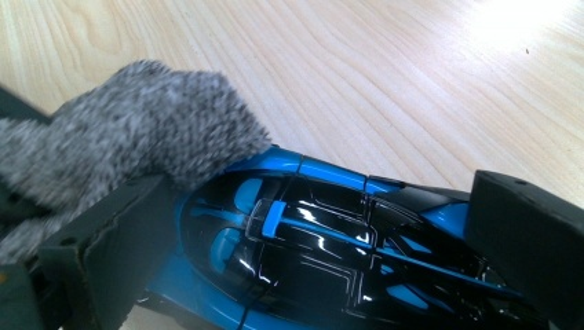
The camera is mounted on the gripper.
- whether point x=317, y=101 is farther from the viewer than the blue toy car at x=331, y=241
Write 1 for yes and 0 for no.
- 1
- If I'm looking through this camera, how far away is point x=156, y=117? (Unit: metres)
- 0.084 metres.
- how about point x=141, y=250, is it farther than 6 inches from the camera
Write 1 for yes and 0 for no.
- 0
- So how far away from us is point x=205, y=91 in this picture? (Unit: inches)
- 3.3 inches.
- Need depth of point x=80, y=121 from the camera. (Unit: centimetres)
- 8.6 centimetres.
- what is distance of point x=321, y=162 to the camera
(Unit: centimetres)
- 10.6 centimetres.
